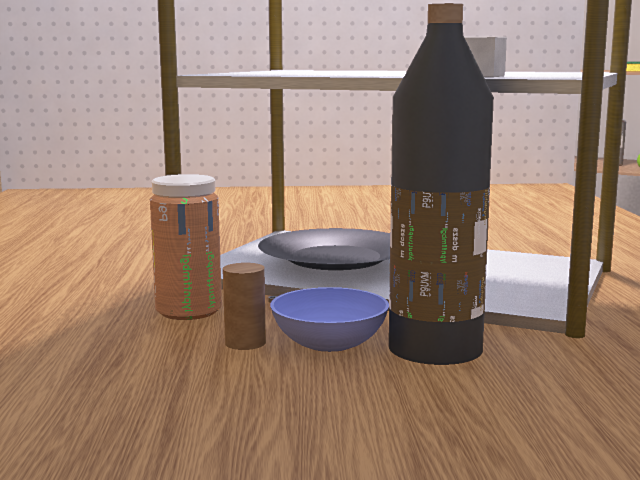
Depth of the bowl seen at x=329, y=310 from the viewer (centimeters)? Number only.
Answer: 82.8
Depth of the bottle seen at x=440, y=198 from the viewer (centimeters)? Number only.
Answer: 69.9
Depth of the plate seen at x=329, y=248 from the viewer (centimeters)? Number only.
Answer: 109.3
